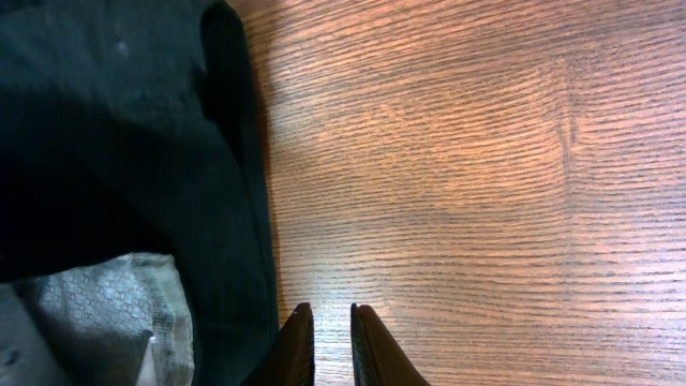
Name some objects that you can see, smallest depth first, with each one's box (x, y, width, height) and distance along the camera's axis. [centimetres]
- black cloth: [0, 0, 278, 385], 17.4 cm
- gray cloth: [18, 253, 176, 133], 21.7 cm

